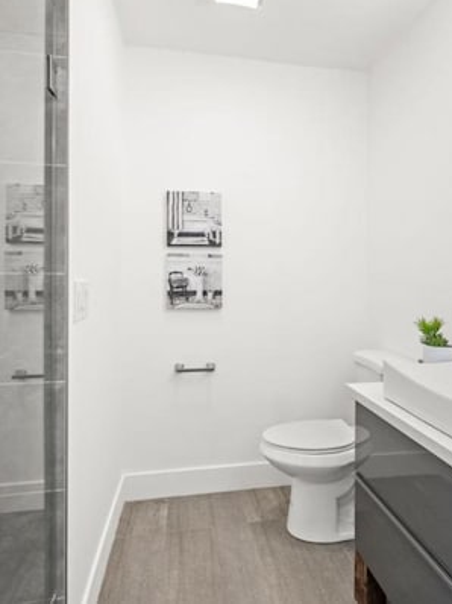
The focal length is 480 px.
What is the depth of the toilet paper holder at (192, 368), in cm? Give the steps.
Edge pixels: (173, 368), (215, 367)
True size ~ 22.7 cm
Size in pixels = sqrt((215 - 173)**2 + (368 - 367)**2) = 42 px
Depth = focal length * true size / size in pixels = 480 * 22.7 / 42 = 259.4 cm
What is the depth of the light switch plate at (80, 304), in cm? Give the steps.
Edge pixels: (81, 280), (80, 322)
True size ~ 13.1 cm
Size in pixels = sqrt((81 - 80)**2 + (322 - 280)**2) = 42 px
Depth = focal length * true size / size in pixels = 480 * 13.1 / 42 = 149.7 cm
